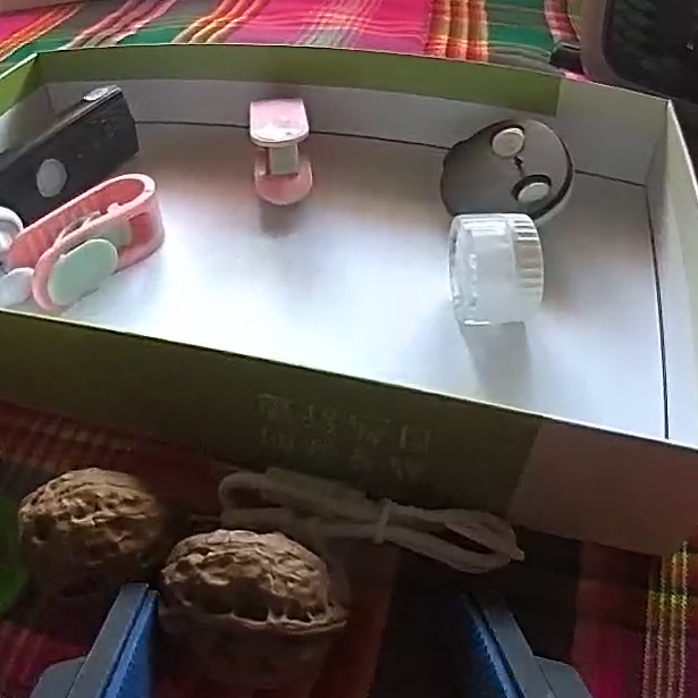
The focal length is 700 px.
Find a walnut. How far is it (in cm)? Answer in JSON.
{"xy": [95, 527], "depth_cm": 11.5}
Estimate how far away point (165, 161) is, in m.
0.23
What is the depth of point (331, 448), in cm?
13.2
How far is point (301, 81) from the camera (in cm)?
22.3
